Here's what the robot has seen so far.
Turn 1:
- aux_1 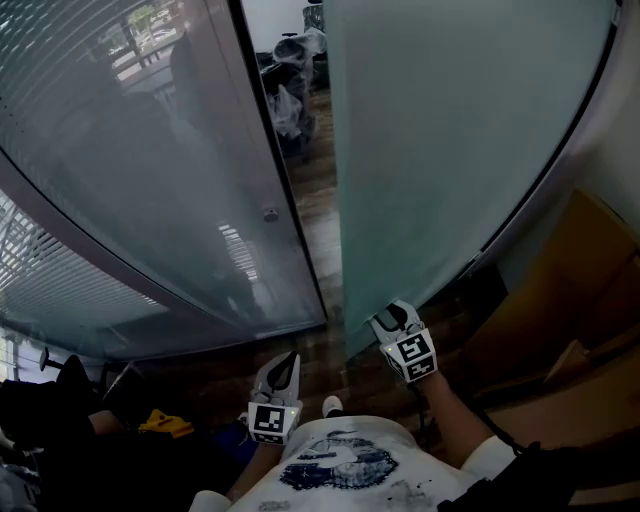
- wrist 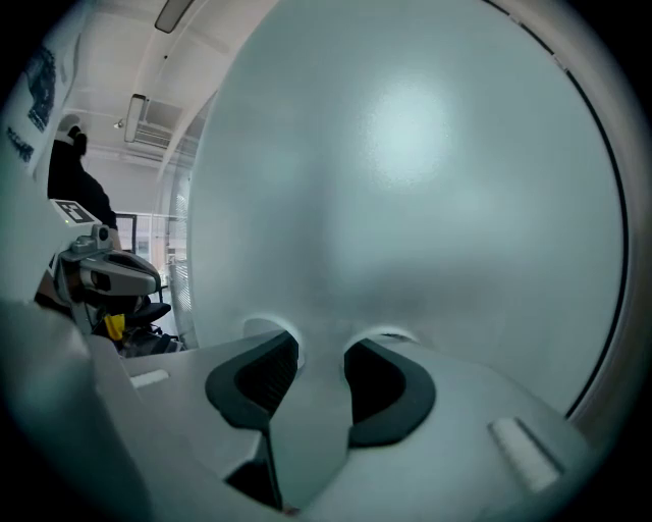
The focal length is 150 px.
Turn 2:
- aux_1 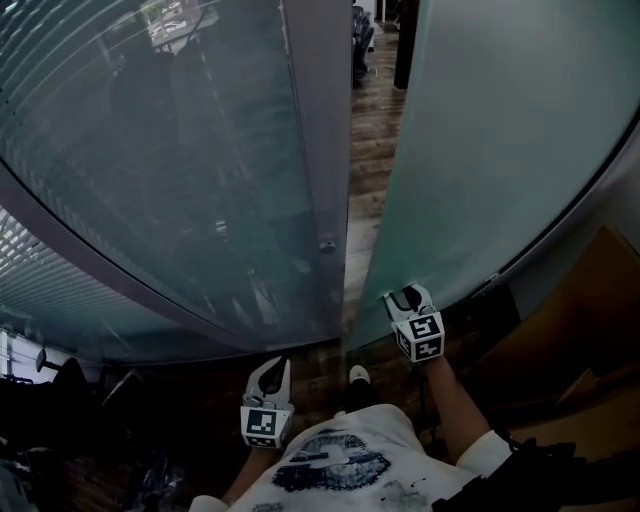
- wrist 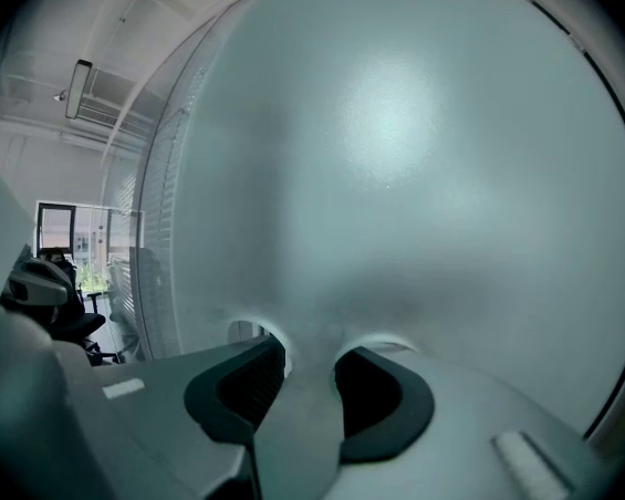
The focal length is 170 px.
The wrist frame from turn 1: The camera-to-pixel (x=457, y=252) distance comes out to 0.22m.
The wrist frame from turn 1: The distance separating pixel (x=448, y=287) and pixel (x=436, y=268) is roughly 0.04m.
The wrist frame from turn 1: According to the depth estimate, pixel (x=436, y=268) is 0.24m from the camera.
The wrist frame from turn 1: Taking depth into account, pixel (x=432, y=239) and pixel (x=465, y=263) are 0.08m apart.
